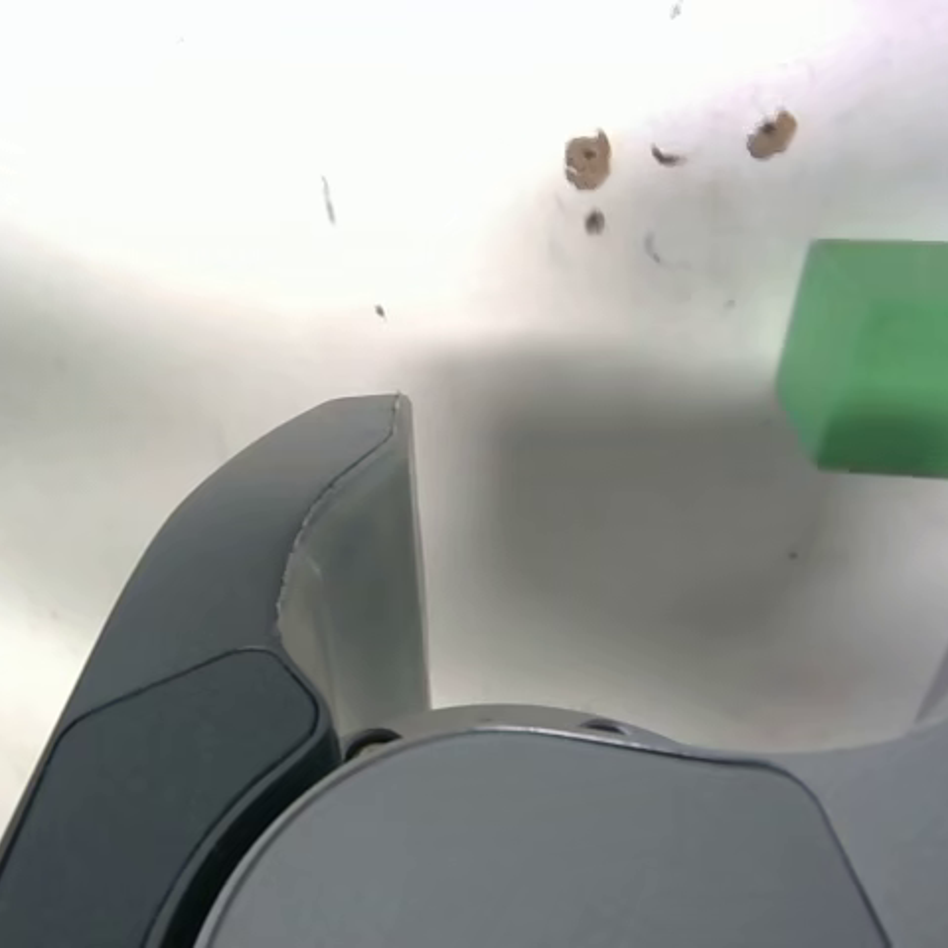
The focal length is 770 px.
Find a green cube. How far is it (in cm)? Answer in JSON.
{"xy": [909, 358], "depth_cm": 15.2}
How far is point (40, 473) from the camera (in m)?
0.264
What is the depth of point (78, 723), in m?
0.071
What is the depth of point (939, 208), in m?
0.173
